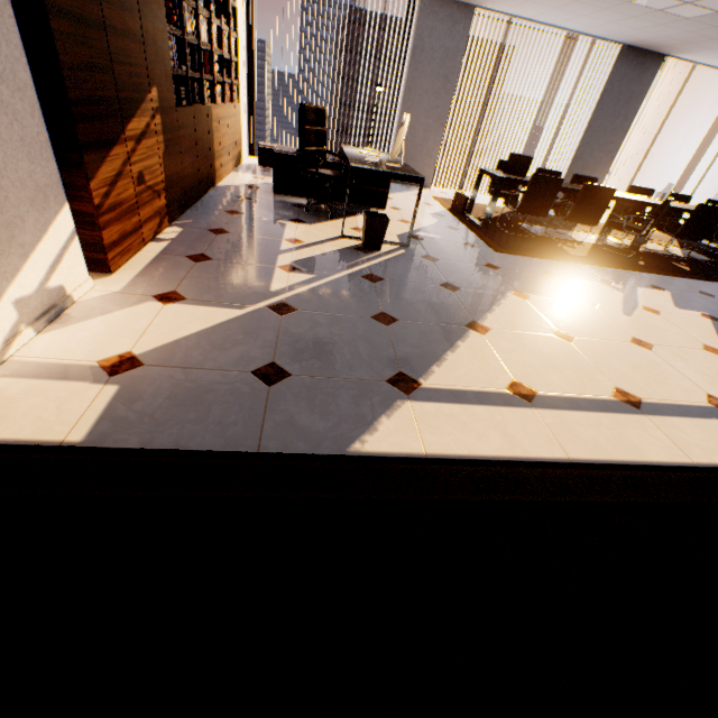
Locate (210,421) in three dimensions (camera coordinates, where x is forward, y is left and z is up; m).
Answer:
(1.62, 0.67, -0.28)

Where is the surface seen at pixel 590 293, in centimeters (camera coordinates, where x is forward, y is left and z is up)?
(393, -253, 72)

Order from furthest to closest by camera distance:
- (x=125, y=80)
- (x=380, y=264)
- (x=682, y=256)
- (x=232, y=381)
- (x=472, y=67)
(x=472, y=67), (x=682, y=256), (x=380, y=264), (x=125, y=80), (x=232, y=381)

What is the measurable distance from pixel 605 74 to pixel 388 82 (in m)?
56.9

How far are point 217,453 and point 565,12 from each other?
8.40 metres

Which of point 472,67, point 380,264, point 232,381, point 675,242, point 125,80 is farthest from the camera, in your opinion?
point 472,67

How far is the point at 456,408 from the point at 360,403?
0.53m

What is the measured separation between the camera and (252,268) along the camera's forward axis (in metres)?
3.04

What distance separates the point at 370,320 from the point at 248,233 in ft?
6.35

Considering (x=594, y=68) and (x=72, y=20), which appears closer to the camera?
(x=72, y=20)

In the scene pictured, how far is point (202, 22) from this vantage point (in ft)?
13.9

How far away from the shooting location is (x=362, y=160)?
4.11m

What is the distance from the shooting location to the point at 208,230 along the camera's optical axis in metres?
3.61

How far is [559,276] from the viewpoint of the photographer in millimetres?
4246

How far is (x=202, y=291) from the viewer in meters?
2.58

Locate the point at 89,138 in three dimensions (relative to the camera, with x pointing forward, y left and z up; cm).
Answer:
(216, 163, 133)

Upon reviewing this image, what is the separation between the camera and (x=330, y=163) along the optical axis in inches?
202

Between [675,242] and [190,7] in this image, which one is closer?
[190,7]

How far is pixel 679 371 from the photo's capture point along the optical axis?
275 cm

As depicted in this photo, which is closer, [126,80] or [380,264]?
[126,80]

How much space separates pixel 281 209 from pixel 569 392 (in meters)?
4.01

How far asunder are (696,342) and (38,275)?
497 centimetres

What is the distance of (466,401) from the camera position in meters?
2.04
